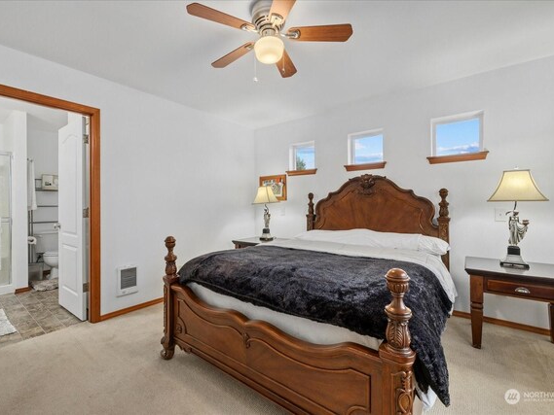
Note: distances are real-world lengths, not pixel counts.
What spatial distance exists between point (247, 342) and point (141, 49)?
2.49 metres

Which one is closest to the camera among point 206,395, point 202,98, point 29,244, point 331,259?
point 206,395

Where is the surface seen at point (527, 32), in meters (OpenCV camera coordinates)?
(1.96, -1.38, 2.23)

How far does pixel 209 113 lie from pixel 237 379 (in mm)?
3452

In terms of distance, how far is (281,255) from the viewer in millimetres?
2406

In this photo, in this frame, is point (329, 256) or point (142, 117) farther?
point (142, 117)

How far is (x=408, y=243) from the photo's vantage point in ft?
9.18

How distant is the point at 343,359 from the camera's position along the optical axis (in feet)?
4.21

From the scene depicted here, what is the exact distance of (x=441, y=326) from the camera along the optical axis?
165 cm

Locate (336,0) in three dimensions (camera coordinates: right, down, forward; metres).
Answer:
(0.38, -1.35, 1.81)

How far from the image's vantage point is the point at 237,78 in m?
2.91

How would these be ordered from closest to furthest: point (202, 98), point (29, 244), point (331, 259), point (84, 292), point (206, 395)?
point (206, 395) → point (331, 259) → point (84, 292) → point (202, 98) → point (29, 244)

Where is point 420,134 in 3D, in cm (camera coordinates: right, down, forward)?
(165, -84, 323)

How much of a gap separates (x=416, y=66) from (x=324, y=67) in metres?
0.89

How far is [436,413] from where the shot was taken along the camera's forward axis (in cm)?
163

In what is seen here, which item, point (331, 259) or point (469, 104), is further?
point (469, 104)

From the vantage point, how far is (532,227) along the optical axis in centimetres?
265

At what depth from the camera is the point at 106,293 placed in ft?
9.60

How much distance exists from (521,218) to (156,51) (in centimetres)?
370

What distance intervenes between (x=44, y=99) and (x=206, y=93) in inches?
62.4

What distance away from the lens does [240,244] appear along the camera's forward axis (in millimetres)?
3998

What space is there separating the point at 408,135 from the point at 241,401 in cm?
315

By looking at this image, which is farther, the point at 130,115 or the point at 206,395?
the point at 130,115
